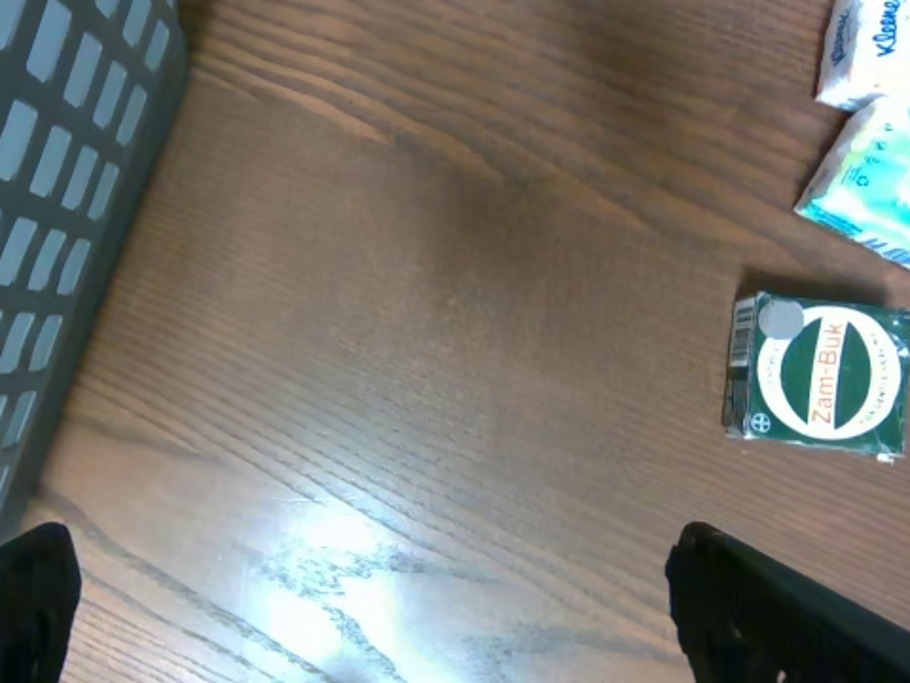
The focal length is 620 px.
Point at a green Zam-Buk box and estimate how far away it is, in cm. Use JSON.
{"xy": [819, 351], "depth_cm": 25.6}
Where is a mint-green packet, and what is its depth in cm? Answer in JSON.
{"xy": [886, 192], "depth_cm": 25.2}
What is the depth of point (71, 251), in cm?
26.5
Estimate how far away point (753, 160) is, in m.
0.287
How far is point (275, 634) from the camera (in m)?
0.305
